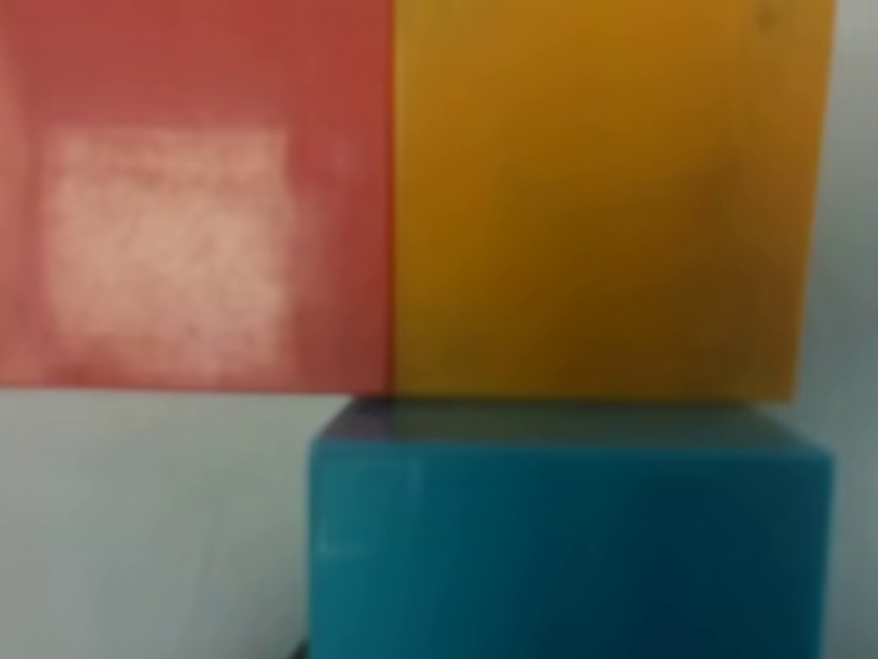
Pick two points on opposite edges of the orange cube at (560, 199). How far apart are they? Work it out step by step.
Real size: about 4.1 cm
Opposite edges: (396, 199), (814, 201)
Size in pixels = sqrt((814 - 396)^2 + (201 - 199)^2) = 418 px
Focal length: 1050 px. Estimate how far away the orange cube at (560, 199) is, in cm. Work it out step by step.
Distance from the camera = focal length * real size / size in pixels = 1050 * 4.1 / 418 = 10.3 cm
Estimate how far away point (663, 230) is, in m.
0.104
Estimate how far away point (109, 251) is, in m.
0.102
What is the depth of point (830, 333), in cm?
14.5
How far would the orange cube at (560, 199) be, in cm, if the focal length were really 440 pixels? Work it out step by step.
Distance from the camera = focal length * real size / size in pixels = 440 * 4.1 / 418 = 4.3 cm
